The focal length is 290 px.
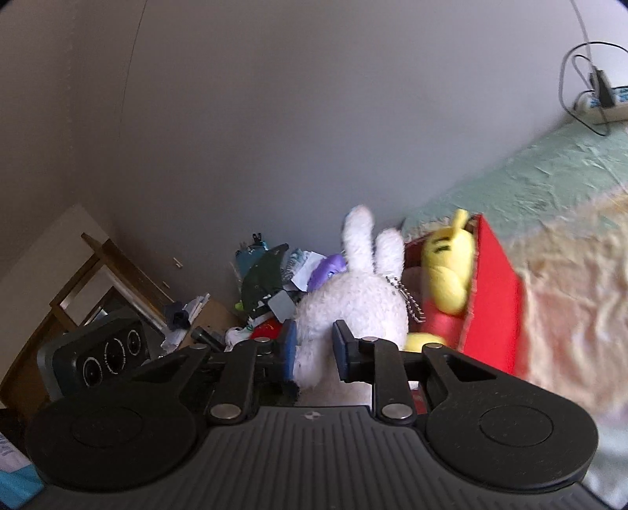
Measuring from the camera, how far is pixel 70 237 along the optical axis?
1.842 m

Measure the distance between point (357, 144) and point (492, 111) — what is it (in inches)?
13.20

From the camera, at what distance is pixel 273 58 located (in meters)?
0.582

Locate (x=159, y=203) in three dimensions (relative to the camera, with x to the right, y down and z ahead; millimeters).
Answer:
(-750, -261, 1263)

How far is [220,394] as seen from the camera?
2.43 inches

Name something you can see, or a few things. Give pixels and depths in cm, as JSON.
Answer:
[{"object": "yellow plush", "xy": [448, 271], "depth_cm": 22.1}, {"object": "red box", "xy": [495, 306], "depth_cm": 22.0}, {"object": "white bunny plush", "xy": [353, 306], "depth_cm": 13.6}]

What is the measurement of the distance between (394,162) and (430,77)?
0.233 metres

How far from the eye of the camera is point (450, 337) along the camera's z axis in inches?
7.91

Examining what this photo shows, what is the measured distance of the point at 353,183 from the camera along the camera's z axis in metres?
0.756

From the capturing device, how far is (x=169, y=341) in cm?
113.1

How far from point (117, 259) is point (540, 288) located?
271.3 centimetres

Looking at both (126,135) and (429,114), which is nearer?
(429,114)

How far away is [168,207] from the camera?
4.113 feet

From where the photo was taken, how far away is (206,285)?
164.5 centimetres

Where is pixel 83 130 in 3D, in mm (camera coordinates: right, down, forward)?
(-1307, -713, 1143)

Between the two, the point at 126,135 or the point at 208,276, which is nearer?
the point at 126,135

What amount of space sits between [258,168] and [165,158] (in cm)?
46.6

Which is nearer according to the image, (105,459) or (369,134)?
(105,459)
